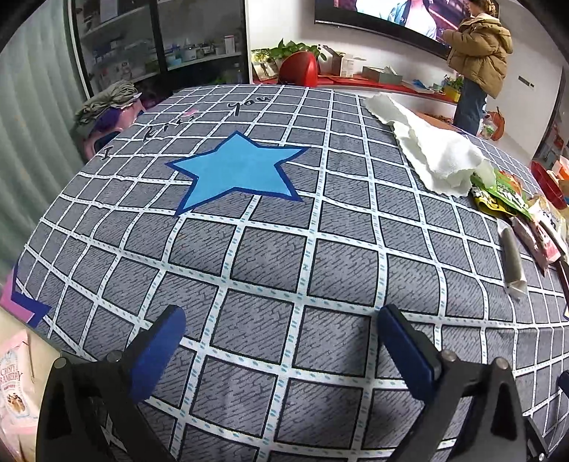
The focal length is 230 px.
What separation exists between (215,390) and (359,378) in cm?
7.6

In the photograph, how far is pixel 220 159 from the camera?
0.221 m

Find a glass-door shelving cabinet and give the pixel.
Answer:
(161, 39)

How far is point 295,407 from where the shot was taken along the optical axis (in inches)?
3.47

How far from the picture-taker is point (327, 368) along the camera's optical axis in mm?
102

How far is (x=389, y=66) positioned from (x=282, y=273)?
1769mm

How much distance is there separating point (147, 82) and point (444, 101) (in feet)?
6.704

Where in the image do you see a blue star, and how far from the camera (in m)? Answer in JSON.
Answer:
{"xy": [236, 172], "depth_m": 0.205}

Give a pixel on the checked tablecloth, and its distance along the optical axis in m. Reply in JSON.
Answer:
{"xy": [286, 249], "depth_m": 0.148}

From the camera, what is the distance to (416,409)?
3.17 inches

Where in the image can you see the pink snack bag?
(11, 382)

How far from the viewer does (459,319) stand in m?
0.112

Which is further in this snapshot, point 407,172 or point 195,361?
point 407,172

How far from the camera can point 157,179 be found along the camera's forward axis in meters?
0.203

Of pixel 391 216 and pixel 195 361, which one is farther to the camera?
pixel 391 216

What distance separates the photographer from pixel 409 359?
0.075m

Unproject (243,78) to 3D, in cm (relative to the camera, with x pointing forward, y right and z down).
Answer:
(105.4, -22.7, -86.2)

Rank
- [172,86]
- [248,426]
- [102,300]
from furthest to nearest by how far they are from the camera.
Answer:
[172,86], [102,300], [248,426]

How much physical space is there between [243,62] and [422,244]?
50.37 inches

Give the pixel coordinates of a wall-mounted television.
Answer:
(379, 9)

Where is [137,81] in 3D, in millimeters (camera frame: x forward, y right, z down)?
(863, -809, -845)

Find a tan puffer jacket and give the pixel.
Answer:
(477,50)

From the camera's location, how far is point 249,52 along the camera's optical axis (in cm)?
92.3
